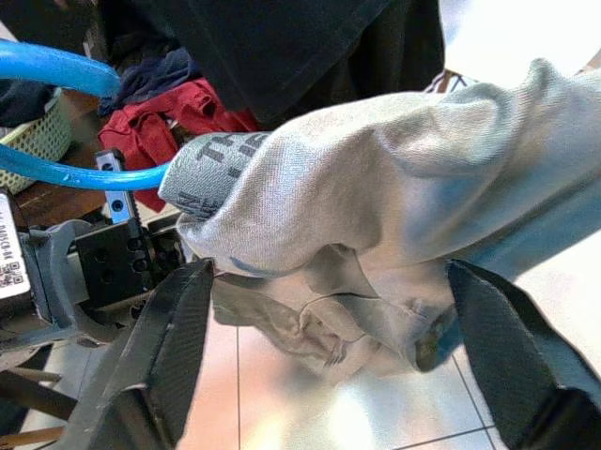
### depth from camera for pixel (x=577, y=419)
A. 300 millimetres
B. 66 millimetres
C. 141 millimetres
B

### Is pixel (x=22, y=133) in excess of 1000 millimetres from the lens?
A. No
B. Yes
A

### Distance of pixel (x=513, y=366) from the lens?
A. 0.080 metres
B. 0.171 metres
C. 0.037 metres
A

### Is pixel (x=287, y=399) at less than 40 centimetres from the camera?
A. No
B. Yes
A

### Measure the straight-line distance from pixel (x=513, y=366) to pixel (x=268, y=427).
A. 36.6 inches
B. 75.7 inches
A

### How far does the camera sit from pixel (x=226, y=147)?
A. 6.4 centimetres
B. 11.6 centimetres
B

